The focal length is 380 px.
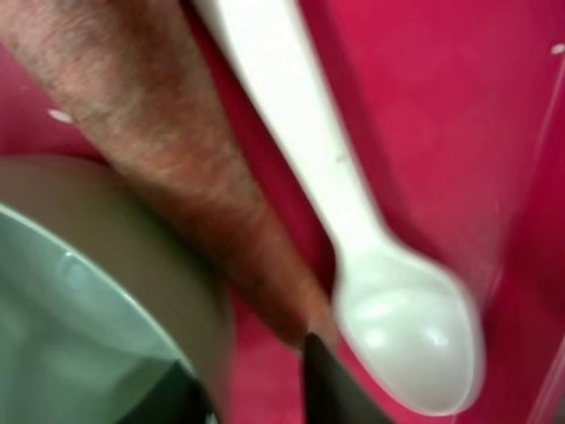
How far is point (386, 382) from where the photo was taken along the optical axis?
0.108 metres

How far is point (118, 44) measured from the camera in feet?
0.216

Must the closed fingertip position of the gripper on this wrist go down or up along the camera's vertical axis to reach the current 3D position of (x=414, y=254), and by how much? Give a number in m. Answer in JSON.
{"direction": "up", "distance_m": 0.024}

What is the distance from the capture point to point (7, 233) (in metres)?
0.118

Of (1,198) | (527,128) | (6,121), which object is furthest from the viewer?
(6,121)

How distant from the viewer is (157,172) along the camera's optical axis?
0.078m

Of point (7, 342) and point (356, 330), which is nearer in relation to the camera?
point (356, 330)

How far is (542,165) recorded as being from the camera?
0.088 metres

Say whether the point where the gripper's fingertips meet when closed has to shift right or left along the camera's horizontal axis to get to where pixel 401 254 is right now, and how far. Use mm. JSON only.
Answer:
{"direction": "right", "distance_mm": 35}

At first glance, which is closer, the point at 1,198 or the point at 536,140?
the point at 1,198

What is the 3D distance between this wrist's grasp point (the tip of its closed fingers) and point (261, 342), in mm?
33

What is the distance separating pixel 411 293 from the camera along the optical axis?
0.095 m

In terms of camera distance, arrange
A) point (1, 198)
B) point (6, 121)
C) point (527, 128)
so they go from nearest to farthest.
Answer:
1. point (1, 198)
2. point (527, 128)
3. point (6, 121)

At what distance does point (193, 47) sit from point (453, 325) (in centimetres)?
9.0

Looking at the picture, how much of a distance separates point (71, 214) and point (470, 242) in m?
0.093

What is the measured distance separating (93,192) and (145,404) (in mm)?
46

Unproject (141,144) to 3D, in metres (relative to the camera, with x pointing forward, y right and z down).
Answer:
(0.074, -0.028, -0.013)

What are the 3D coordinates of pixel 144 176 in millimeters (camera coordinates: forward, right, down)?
(79, -29, -8)

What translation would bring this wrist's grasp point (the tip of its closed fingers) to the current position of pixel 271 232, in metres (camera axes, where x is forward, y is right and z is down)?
(-0.002, 0.004, -0.030)

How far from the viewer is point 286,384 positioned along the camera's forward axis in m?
0.133

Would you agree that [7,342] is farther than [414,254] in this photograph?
Yes

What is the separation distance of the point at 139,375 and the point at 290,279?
87 mm

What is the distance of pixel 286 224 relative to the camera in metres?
0.104

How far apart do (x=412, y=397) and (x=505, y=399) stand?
2.5cm

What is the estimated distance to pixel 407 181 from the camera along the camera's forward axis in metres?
0.095

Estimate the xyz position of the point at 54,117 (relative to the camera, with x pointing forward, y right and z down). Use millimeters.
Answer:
(103, -64, -27)

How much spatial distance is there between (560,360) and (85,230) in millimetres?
111
